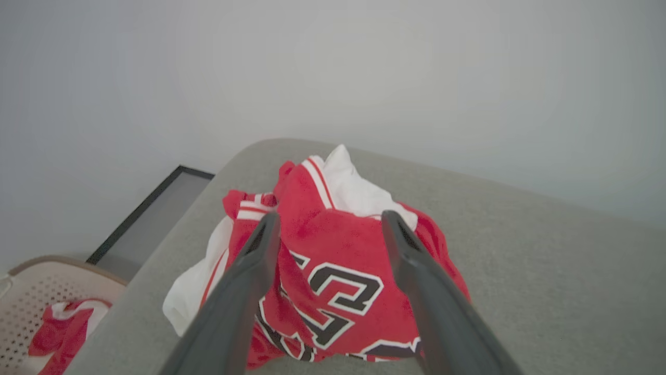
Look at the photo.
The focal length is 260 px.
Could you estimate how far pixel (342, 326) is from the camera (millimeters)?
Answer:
About 155 mm.
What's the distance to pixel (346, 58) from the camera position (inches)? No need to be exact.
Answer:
It's 17 in away.
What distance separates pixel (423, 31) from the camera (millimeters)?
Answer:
The camera is 380 mm from pixel (423, 31).
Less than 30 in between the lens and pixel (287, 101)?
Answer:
Yes
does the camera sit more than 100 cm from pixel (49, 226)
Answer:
No
